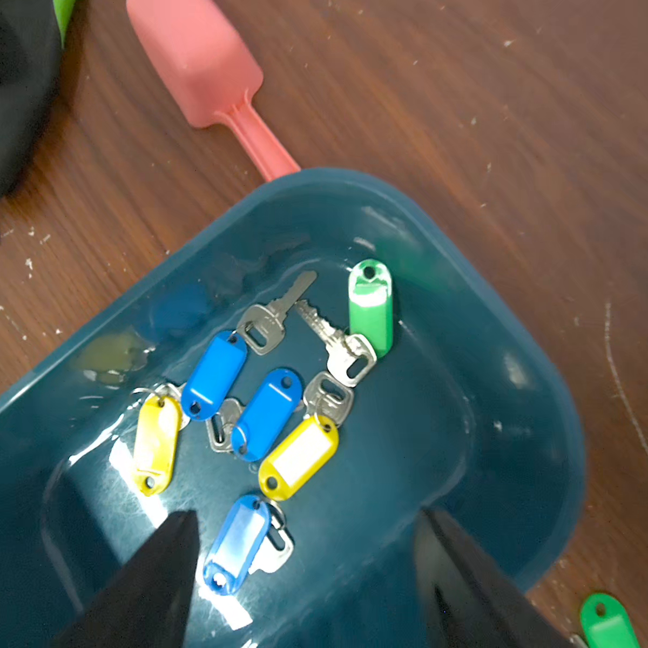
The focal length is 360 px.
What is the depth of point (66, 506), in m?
0.198
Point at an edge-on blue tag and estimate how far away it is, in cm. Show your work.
Position in the image: (248, 522)
Opposite edges: (217, 535), (255, 554)
Span in pixels = sqrt((255 - 217)^2 + (554 - 535)^2) = 42 px
Physical span: about 2.1 cm
Depth = focal length * physical span / span in pixels = 360 * 2.1 / 42 = 18.0 cm
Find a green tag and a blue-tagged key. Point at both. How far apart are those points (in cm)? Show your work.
Green tag: pixel (370, 284), depth: about 19.0 cm
Blue-tagged key: pixel (269, 410), depth: about 19.8 cm
Offset in the image plane: about 8.3 cm
Depth offset = 19.8 - 19.0 = 0.8 cm
Distance = sqrt(offset in the image plane^2 + depth offset^2) = sqrt(8.3^2 + 0.8^2) = 8.3 cm
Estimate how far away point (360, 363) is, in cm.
20.1
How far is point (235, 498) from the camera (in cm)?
19.5
